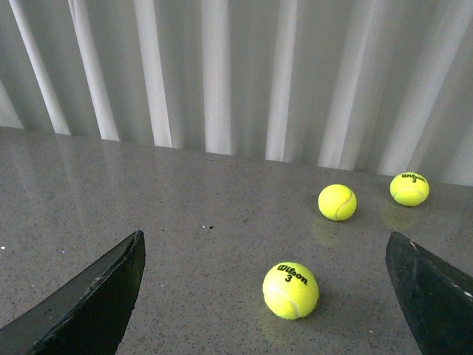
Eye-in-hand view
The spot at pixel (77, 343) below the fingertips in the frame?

Yes.

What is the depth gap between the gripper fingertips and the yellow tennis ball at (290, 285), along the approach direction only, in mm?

162 millimetres in the pointing direction.

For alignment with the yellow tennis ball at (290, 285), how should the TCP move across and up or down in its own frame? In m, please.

Move the gripper 0.055 metres to the right and 0.209 metres down.

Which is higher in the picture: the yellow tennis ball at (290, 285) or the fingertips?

In the picture, the fingertips appear higher than the yellow tennis ball at (290, 285).

